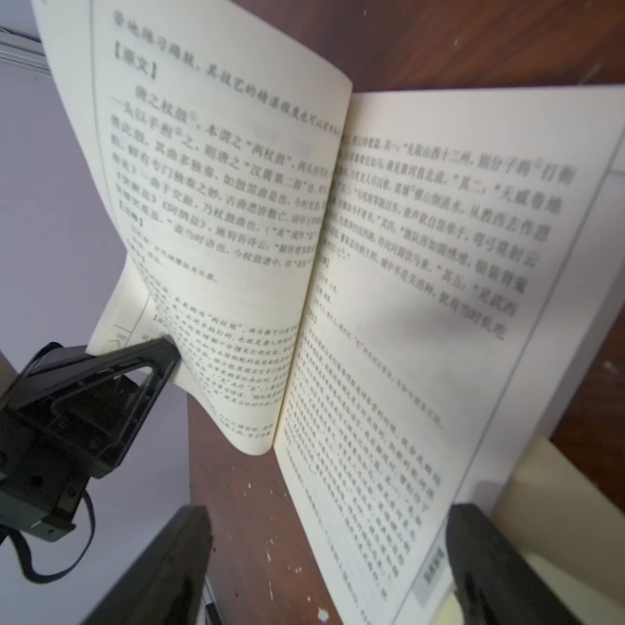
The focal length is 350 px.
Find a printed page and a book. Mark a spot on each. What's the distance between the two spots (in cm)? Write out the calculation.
Printed page: pixel (209, 122), depth ≈ 11.0 cm
Book: pixel (389, 254), depth ≈ 12.7 cm
Difference in the image plane ≈ 7.0 cm
Depth difference = 12.7 - 11.0 = 1.7 cm
Distance = √(difference in the image plane² + depth difference²) = √(7.0² + 1.7²) = 7.2 cm
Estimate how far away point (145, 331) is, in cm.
20.5
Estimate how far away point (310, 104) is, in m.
0.117
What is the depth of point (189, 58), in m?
0.100
